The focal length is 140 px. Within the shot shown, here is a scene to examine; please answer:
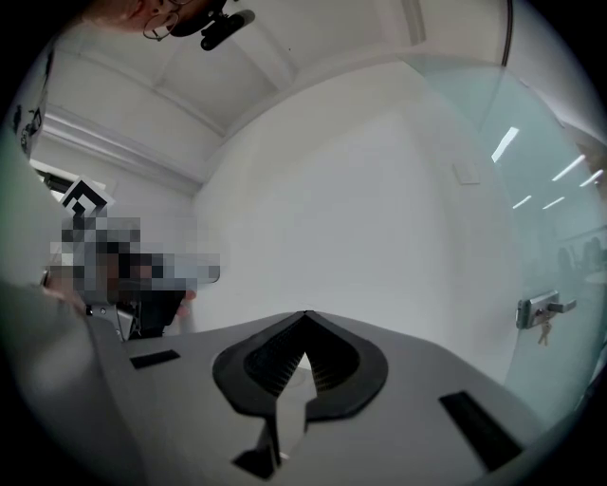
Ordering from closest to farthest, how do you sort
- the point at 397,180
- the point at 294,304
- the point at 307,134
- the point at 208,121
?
the point at 397,180 < the point at 294,304 < the point at 307,134 < the point at 208,121

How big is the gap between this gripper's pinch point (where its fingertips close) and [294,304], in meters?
0.472

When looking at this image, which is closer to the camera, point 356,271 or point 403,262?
point 403,262

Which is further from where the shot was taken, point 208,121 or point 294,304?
point 208,121

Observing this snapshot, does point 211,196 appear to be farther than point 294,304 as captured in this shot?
Yes

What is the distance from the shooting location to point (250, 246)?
0.722 metres

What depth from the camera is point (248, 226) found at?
0.764 meters

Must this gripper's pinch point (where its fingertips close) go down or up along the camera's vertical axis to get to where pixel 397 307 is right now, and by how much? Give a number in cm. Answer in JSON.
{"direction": "down", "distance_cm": 14.3}

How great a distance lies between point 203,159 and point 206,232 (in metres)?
1.266

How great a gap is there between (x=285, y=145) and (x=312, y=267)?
2.326 feet

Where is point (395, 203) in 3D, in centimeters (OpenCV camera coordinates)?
(30.0, -12.6, 42.0)

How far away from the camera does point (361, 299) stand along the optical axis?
42.2 cm

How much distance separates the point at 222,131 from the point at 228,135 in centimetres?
19.4

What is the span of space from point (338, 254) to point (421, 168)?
0.431 meters

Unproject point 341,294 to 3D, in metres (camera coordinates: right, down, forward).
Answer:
(0.123, 0.178, 0.456)

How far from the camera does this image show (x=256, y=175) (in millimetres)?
826

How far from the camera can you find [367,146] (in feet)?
1.638

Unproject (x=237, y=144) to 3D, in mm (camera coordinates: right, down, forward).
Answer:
(-631, -904, 1116)

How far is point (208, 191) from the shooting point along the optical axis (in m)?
1.226

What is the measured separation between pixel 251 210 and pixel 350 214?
548mm

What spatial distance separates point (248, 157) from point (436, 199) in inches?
45.14

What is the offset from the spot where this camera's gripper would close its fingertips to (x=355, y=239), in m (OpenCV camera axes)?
(0.176, -0.059, 0.363)

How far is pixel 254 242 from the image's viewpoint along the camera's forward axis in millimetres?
712

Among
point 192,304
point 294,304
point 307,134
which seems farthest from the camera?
point 192,304

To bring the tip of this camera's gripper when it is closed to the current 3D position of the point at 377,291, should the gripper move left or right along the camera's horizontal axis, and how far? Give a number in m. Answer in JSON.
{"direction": "right", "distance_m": 0.230}

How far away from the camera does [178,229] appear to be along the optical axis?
4.534 feet

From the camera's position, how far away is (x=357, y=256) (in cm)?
45.6
